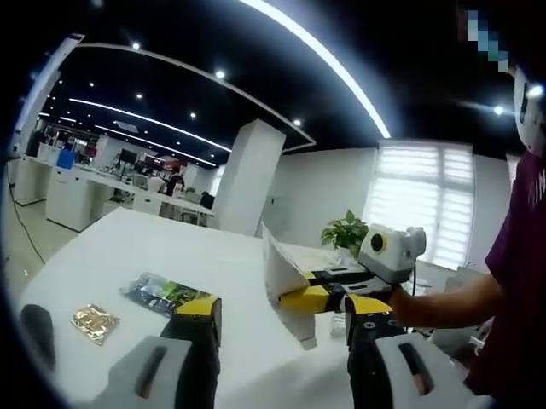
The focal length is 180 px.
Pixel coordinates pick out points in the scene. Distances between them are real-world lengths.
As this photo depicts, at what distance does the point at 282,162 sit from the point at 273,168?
3.978ft

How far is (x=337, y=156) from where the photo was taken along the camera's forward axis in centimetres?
319.0

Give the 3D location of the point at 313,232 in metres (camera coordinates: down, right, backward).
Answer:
(0.283, 0.573, -3.131)

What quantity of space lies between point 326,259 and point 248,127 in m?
2.806

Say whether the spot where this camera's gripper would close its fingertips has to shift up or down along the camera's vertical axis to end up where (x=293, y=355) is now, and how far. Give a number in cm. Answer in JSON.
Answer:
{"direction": "down", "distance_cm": 15.8}

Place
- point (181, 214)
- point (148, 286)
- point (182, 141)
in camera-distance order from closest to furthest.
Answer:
point (148, 286), point (181, 214), point (182, 141)

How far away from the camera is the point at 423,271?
5.617 ft

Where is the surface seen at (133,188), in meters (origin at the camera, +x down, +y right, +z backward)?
(-0.381, -2.047, -1.870)

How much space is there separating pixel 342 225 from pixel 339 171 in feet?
7.033

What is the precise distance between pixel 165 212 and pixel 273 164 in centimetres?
252.9

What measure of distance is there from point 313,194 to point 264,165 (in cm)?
106.8

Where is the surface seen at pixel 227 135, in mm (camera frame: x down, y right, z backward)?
(-2088, -1377, -4177)

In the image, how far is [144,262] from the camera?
1.082ft

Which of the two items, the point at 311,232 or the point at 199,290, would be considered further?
the point at 311,232

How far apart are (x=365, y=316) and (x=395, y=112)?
113.22 inches

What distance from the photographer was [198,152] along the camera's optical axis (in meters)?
5.342

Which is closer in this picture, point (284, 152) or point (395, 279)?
point (395, 279)

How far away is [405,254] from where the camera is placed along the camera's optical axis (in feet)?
0.583

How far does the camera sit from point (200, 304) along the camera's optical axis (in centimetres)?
8.6

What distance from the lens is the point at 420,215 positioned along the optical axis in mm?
1947

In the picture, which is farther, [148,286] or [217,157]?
[217,157]

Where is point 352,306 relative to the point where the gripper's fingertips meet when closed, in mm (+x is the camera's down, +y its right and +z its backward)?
(11, 52, 19)

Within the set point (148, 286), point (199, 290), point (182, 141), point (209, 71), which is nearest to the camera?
point (148, 286)

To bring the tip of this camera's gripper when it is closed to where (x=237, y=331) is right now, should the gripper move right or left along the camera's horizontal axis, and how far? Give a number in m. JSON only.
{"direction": "left", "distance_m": 0.066}

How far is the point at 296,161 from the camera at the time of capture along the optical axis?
3.989 meters

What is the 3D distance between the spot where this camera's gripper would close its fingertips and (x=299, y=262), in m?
0.813

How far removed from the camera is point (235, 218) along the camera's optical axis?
2.946 meters
